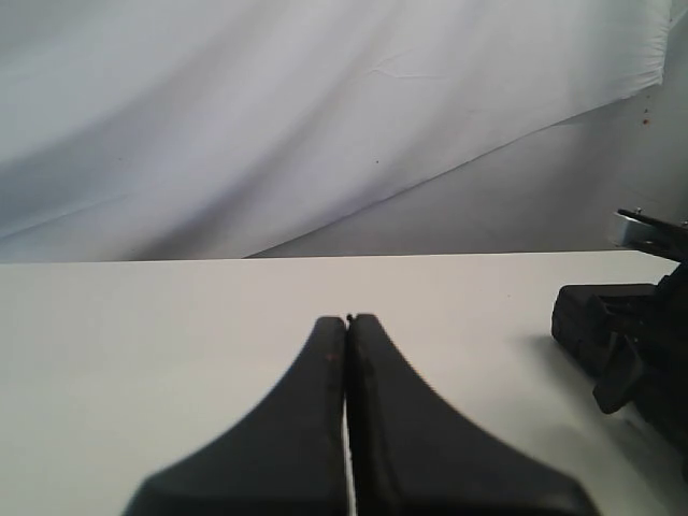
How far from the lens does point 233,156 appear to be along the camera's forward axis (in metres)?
0.869

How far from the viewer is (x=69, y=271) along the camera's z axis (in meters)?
0.662

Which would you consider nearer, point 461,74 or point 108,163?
point 108,163

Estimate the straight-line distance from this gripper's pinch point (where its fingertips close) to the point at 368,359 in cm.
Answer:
2.8

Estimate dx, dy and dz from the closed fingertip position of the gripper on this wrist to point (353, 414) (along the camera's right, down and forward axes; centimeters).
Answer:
(0.0, 0.3, -1.8)

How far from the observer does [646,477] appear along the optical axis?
1.238 ft

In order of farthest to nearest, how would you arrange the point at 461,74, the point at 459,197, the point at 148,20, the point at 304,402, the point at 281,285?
the point at 459,197 > the point at 461,74 > the point at 148,20 > the point at 281,285 > the point at 304,402

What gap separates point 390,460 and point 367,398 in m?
0.021

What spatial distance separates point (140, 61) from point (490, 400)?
67.4 centimetres

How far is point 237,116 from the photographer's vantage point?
84.8cm

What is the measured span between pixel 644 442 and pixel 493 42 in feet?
2.301

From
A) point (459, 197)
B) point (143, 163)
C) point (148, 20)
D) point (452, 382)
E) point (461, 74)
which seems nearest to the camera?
point (452, 382)

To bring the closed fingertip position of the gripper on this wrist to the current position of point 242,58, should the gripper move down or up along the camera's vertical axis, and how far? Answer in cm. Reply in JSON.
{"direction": "up", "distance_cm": 30.3}

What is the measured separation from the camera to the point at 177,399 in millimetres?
444

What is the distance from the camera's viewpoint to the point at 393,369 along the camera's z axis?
0.090m

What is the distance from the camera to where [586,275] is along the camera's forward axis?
68.5 cm

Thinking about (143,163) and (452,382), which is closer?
(452,382)

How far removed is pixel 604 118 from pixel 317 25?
58.1 centimetres

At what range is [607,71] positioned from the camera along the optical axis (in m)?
0.979

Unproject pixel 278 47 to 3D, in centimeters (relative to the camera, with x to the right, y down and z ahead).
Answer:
(-9.9, -29.1, 82.9)

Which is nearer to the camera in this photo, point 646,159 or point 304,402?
point 304,402

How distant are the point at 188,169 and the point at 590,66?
735 millimetres

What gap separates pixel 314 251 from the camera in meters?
0.979

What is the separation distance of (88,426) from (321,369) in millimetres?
398

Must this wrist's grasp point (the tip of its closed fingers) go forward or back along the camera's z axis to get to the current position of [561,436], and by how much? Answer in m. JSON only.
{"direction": "forward", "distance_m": 0.293}

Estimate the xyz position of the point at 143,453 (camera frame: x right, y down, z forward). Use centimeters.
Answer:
(-14.5, 16.0, 38.9)

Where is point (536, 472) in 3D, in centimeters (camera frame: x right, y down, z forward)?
(2.1, 2.6, 5.9)
